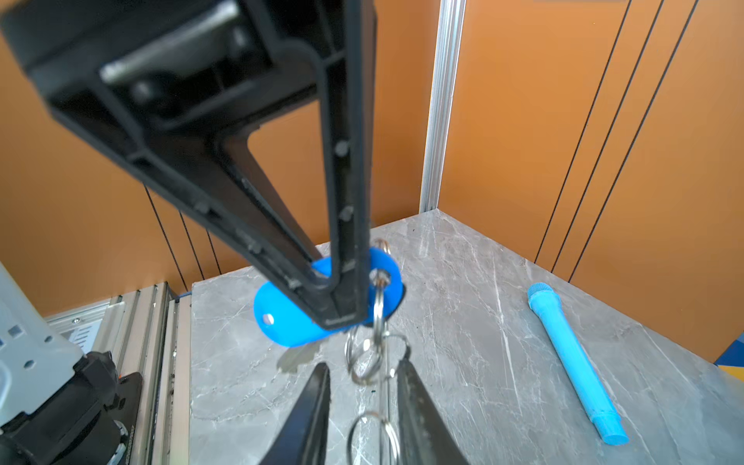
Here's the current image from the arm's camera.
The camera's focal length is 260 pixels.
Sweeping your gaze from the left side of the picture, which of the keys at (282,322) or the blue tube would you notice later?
The blue tube
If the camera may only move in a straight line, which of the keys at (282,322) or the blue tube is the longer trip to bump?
The blue tube
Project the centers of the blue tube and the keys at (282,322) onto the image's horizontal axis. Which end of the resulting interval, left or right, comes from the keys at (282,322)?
Left
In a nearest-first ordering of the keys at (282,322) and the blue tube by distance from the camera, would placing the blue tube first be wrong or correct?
Wrong
